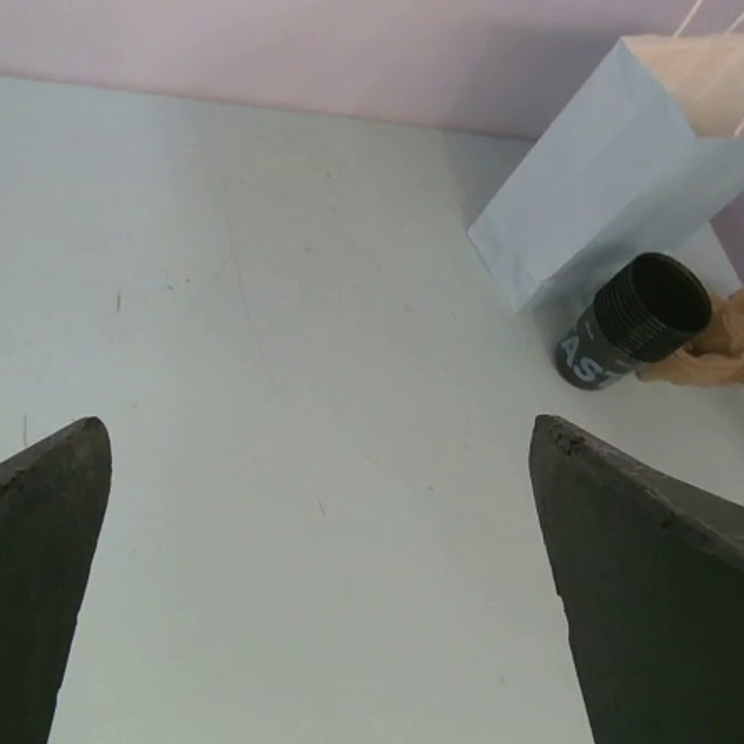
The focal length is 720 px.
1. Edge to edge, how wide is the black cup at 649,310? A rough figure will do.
approx. 8cm
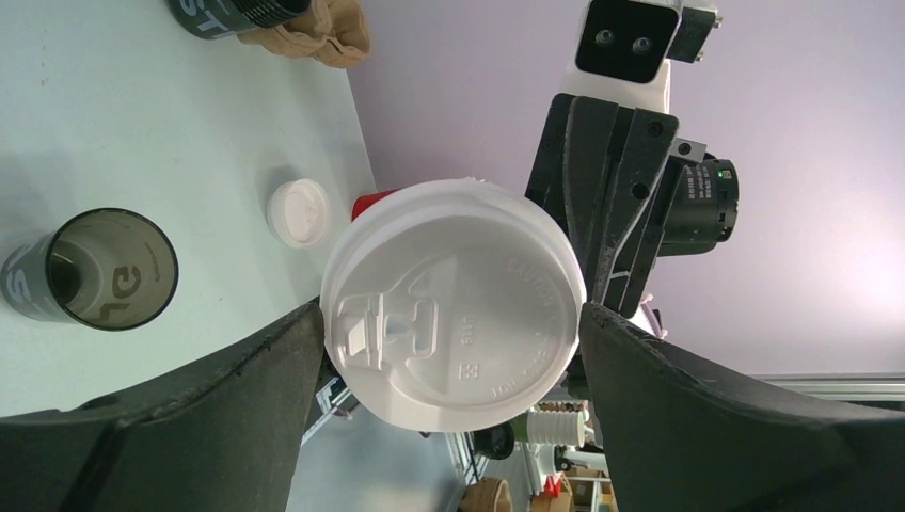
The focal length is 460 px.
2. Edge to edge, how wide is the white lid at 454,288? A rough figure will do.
approx. 8cm
